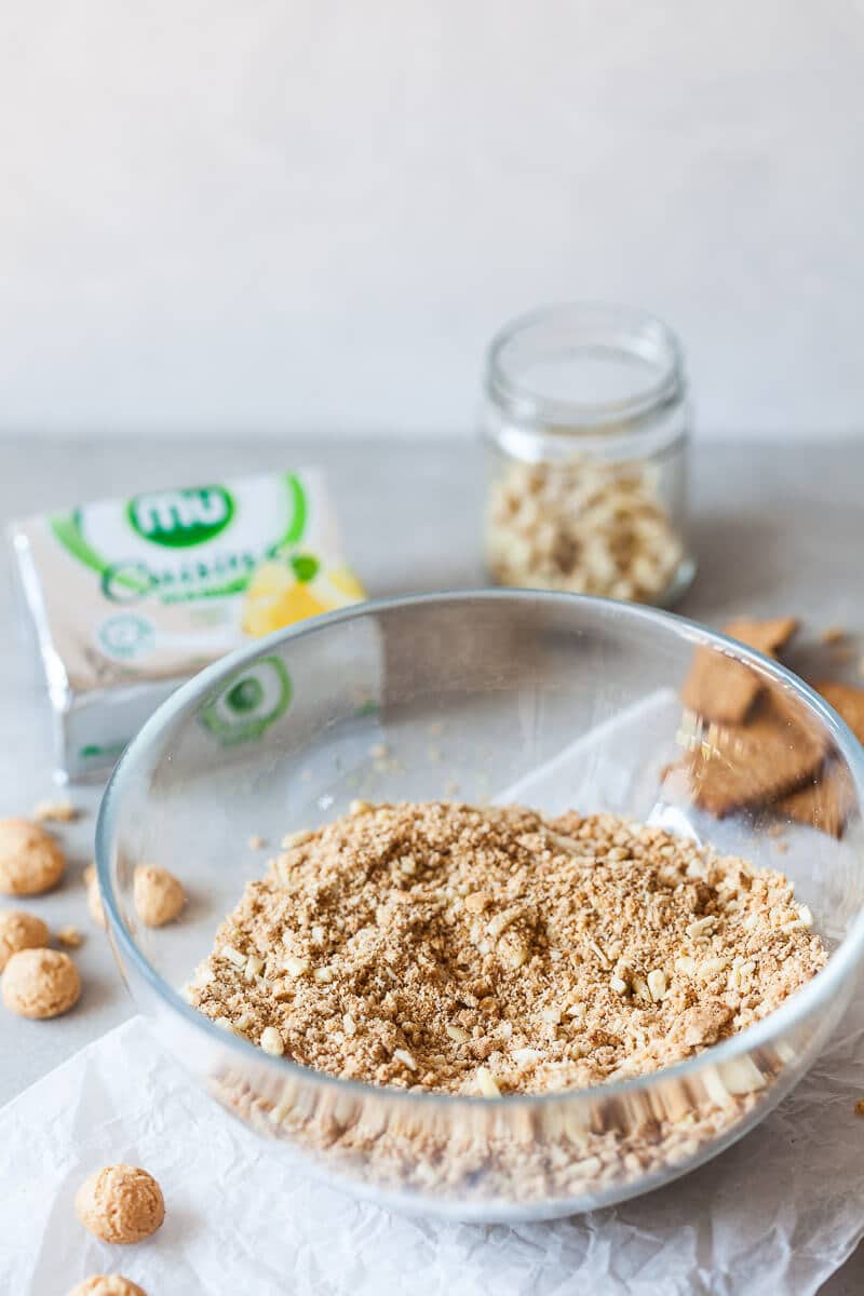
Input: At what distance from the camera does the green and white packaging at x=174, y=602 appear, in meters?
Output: 0.868 m
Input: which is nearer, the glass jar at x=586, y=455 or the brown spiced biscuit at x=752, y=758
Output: the brown spiced biscuit
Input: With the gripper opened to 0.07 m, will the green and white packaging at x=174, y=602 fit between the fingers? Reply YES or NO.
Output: NO
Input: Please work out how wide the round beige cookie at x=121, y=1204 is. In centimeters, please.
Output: 2.5 cm
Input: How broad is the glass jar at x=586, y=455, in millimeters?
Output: 73 mm
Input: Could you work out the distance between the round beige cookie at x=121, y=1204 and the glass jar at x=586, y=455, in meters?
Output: 0.345 m
